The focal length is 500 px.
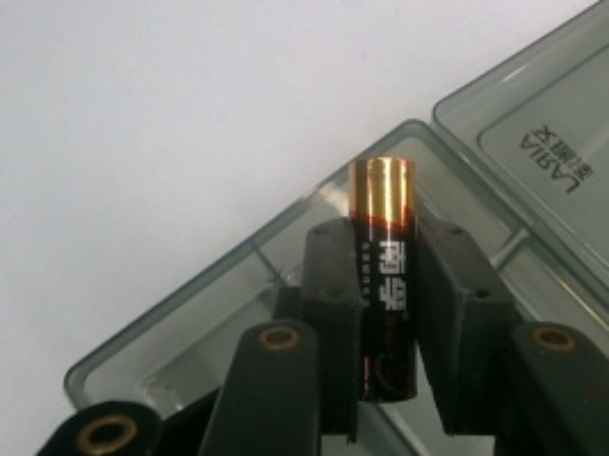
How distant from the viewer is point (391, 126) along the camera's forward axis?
0.662 feet

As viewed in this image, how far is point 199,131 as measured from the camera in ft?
0.694

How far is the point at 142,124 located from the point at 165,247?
58mm

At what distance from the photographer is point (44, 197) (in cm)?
20.9

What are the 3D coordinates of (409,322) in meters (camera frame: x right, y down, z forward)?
(0.020, 0.018, 0.092)

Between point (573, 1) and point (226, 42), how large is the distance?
15.5cm

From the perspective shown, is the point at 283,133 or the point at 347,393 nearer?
the point at 347,393

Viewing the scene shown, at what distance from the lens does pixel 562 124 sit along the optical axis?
0.587ft

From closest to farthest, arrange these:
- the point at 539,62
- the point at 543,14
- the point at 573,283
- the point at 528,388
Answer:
the point at 528,388 → the point at 573,283 → the point at 539,62 → the point at 543,14

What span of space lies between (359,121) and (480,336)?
0.147 metres

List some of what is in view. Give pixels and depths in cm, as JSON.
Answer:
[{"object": "open smoky-grey plastic case", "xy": [231, 308], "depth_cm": 17.9}]

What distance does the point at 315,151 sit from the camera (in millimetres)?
202

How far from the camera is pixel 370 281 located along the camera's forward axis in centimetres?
9.3

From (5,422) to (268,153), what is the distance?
136mm

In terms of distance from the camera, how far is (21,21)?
245 mm

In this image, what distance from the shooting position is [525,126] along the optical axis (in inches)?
6.93

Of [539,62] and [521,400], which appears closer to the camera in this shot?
[521,400]

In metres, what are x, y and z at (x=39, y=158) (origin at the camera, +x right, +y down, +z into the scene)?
(-0.111, -0.029, 0.216)
